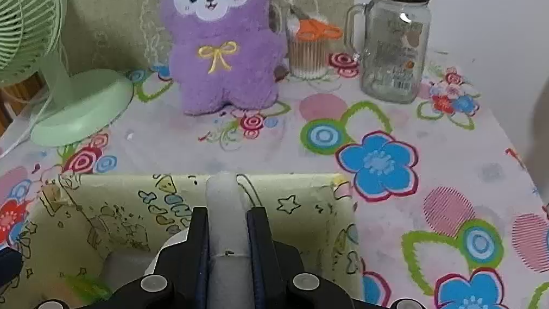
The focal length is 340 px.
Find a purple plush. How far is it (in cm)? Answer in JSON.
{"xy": [225, 54], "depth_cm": 36.3}
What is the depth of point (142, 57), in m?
0.525
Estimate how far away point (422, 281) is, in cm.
20.3
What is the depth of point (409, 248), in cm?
22.6
